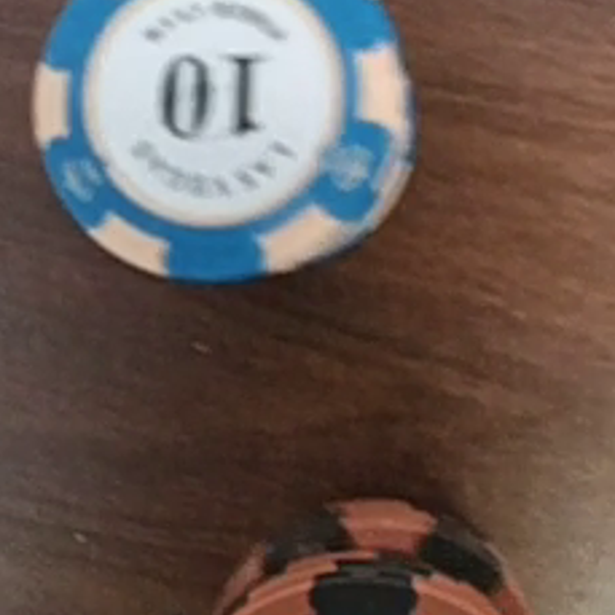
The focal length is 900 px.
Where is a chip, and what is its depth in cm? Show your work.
Pixel: (218, 84)
Edges: (38, 147), (400, 56)
Span in the image = √((400 - 38)² + (147 - 56)²) = 373 px
True span ≈ 4.1 cm
Depth = focal length · true span / span in the image = 900 · 4.1 / 373 = 9.9 cm
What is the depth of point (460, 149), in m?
0.12
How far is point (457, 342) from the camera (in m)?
0.12
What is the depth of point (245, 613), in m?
0.09
